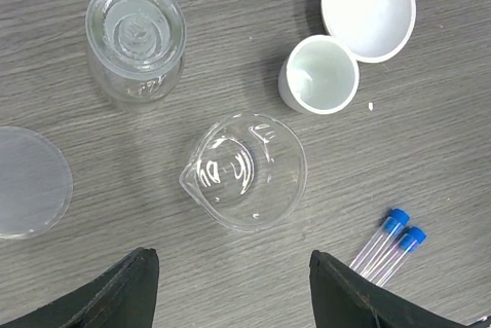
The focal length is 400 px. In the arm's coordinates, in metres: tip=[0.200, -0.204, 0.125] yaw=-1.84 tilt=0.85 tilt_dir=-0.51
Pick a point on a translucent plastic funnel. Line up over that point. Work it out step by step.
Translucent plastic funnel: pixel (10, 181)
Where the gripper would land: (188, 228)
Error right in the picture ≈ -0.102 m
Error up in the picture ≈ 0.030 m
Picture right, in the arm's axes = (cos(yaw), sin(yaw)) = (cos(-1.84), sin(-1.84)) = (-0.266, -0.964)
Picture up, in the arm's axes = (-sin(yaw), cos(yaw)) = (0.964, -0.266)
Move = error right × picture right + error up × picture up = -0.102 × (-0.266, -0.964) + 0.030 × (0.964, -0.266) = (0.056, 0.090) m
New position = tip + move = (0.200, -0.204) + (0.056, 0.090) = (0.256, -0.114) m
Distance to move = √(0.056² + 0.090²) = 0.106 m
Lined up before the move (within 0.02 m)? 0.106 ≥ 0.02, so no
